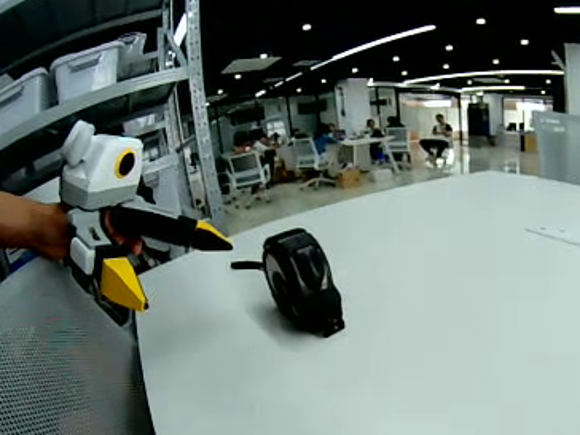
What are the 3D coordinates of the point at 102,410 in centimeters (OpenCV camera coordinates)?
(-17.0, 14.2, 22.0)

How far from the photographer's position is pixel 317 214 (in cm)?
69.4

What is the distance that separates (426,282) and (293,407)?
0.207 meters

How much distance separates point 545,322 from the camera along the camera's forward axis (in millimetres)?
228

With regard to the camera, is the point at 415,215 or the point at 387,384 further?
the point at 415,215

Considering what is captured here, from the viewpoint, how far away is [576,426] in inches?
4.80

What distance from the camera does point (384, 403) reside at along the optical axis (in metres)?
0.194

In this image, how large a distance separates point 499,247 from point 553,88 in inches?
215.18

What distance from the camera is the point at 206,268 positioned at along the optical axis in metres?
0.541

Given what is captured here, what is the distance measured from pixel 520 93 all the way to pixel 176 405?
19.827 feet

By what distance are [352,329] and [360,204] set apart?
17.53 inches

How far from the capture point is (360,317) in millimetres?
301

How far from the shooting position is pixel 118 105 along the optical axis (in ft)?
3.699

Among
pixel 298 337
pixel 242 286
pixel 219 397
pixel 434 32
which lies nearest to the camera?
pixel 219 397

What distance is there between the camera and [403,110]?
530.1 cm

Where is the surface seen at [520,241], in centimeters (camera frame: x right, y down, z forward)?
(32.8, 2.1, 40.5)

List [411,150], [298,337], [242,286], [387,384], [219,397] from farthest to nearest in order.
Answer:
[411,150] → [242,286] → [298,337] → [219,397] → [387,384]

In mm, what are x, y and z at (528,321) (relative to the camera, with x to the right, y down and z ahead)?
(212, 86, 236)

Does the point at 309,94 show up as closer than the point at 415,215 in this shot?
No

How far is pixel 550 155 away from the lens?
0.960m

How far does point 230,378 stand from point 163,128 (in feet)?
7.151

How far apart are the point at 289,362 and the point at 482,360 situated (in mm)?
157

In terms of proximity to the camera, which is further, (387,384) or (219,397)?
(219,397)
